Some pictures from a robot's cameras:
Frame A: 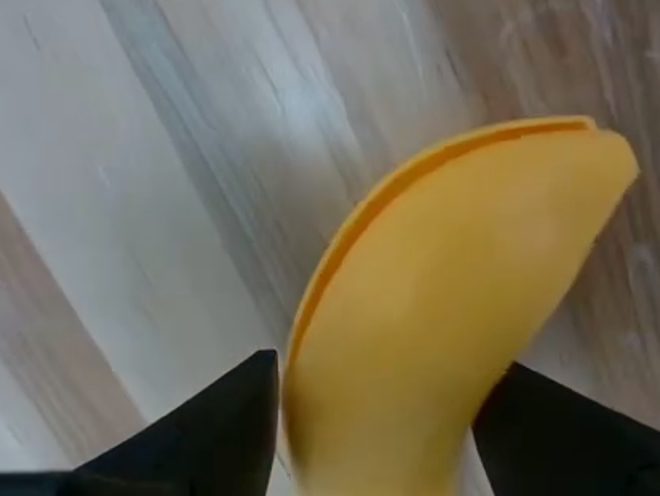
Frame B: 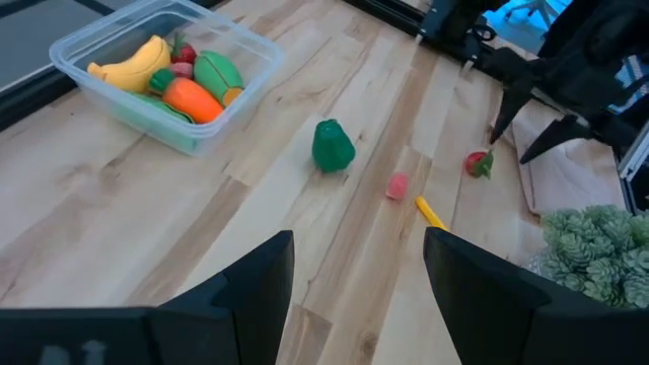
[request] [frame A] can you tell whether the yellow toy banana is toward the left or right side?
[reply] right
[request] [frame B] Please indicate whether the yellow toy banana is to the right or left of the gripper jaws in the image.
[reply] left
